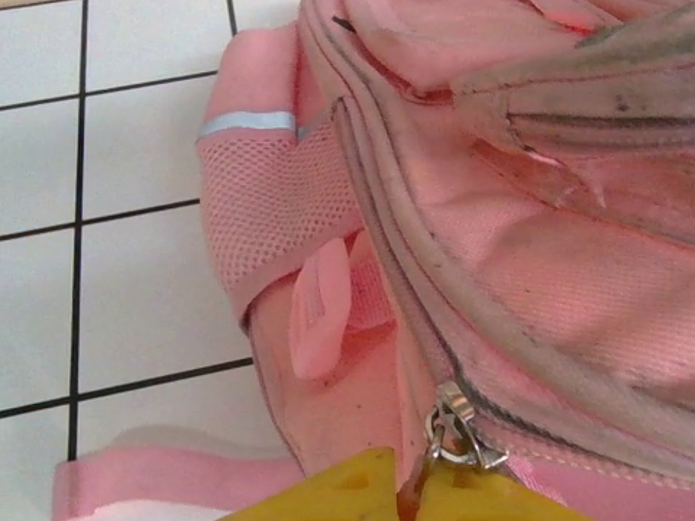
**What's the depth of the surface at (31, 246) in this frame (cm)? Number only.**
31.6

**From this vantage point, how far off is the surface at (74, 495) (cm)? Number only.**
24.8

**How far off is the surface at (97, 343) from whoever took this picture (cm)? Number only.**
28.4

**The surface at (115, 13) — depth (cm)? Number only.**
41.0

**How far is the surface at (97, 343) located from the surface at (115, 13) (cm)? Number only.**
25.0

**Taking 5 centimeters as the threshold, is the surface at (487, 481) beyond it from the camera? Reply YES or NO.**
YES

